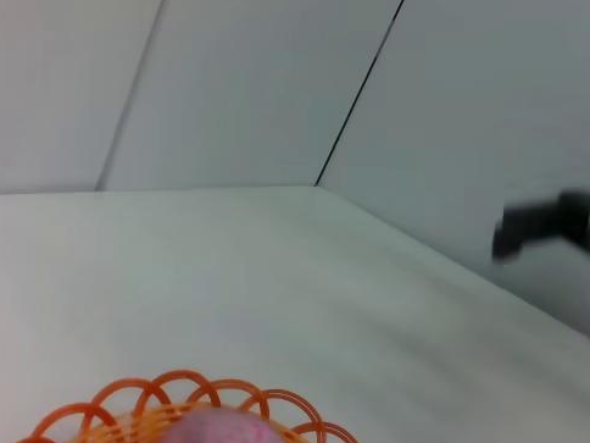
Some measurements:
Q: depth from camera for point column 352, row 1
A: 72cm.
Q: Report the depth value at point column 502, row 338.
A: 65cm.
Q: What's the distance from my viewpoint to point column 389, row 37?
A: 83cm.
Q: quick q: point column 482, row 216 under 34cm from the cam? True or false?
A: False.
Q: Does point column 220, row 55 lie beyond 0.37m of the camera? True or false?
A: True.
